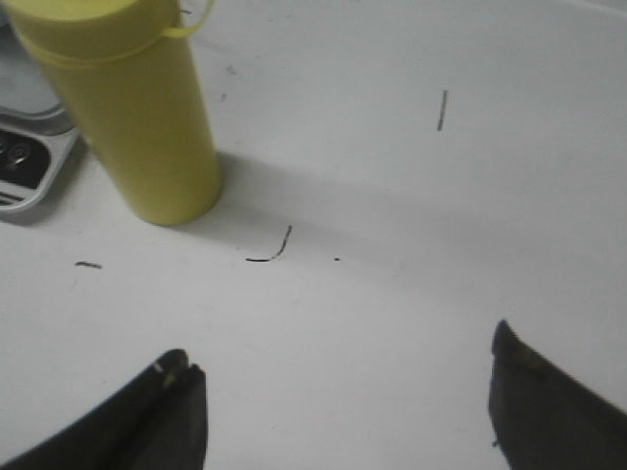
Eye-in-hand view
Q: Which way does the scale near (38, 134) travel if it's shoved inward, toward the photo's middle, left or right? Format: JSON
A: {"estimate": "right"}
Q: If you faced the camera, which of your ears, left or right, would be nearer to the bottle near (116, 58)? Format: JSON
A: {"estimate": "right"}
